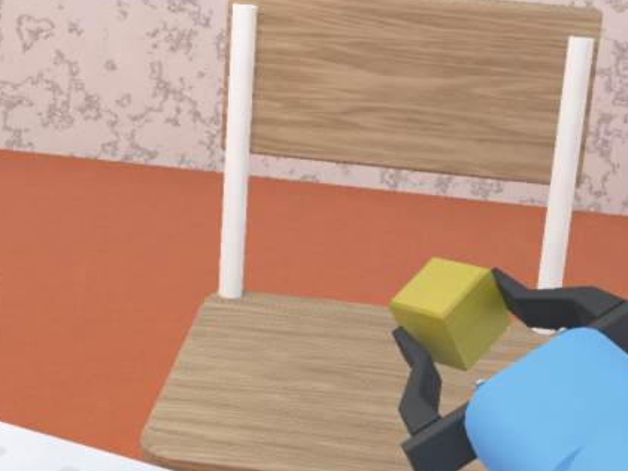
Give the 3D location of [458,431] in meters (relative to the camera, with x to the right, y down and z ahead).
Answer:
(0.050, 0.067, 0.593)

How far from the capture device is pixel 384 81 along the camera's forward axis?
77.55 inches

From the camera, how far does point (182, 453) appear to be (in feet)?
5.670

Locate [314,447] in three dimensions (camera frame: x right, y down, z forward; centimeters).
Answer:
(0.0, 21.6, 175.5)

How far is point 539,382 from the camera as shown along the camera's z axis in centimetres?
57.2

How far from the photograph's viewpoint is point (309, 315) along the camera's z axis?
205.1cm

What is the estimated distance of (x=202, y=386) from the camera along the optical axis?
73.34 inches

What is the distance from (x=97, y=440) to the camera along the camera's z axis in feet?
8.757

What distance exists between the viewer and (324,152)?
6.597ft

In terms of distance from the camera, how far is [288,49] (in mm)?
1971

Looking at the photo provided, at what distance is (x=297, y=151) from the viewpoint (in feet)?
6.609

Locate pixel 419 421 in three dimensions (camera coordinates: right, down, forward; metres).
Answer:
(0.037, 0.064, 0.598)
